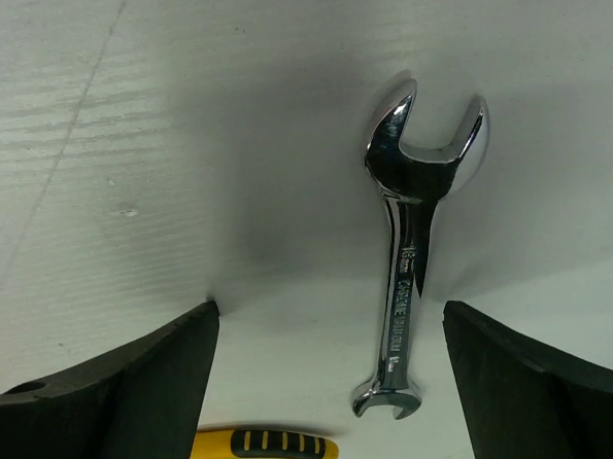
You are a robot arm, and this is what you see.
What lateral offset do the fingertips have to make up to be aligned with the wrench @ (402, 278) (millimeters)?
Right 25 mm.
